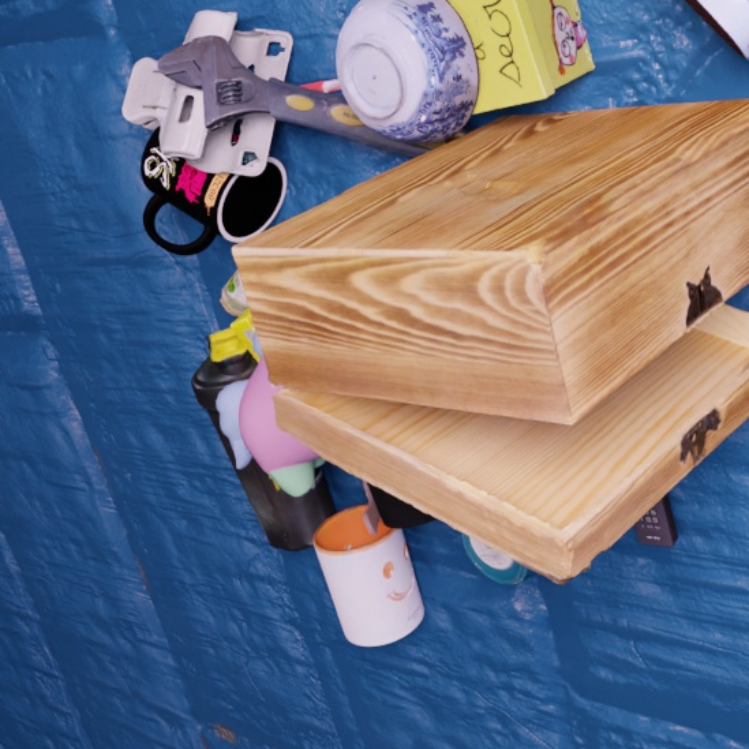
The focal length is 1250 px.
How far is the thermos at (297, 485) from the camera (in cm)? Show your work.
Edge pixels: (212, 334), (313, 541)
Real span across the view ≈ 22.0 cm
Apparent span = √((313 − 212)² + (541 − 334)²) = 230 px
Depth = focal length × real span / apparent span = 1250 × 22.0 / 230 = 119.6 cm
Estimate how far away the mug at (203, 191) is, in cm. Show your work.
Edge pixels: (142, 181), (288, 181)
Real span across the view ≈ 12.7 cm
Apparent span = 288 − 142 = 146 px
Depth = focal length × real span / apparent span = 1250 × 12.7 / 146 = 108.7 cm
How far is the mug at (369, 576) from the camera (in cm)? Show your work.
Edge pixels: (347, 508), (391, 644)
Real span across the view ≈ 13.4 cm
Apparent span = √((391 − 347)² + (644 − 508)²) = 143 px
Depth = focal length × real span / apparent span = 1250 × 13.4 / 143 = 117.1 cm
